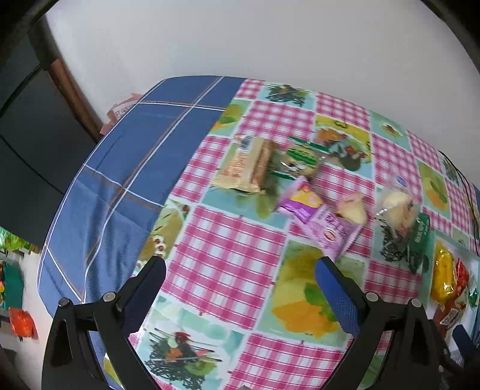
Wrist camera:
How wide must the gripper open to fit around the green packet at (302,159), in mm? 51
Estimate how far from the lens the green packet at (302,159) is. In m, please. 0.237
